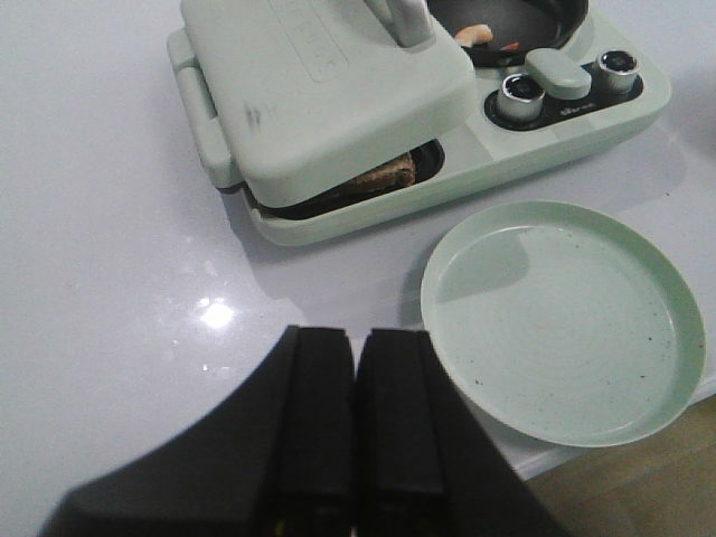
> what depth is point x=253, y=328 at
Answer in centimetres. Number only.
39.5
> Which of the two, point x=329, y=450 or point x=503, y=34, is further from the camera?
point x=503, y=34
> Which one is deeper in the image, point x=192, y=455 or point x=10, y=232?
point x=10, y=232
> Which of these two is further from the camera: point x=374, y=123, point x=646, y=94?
point x=646, y=94
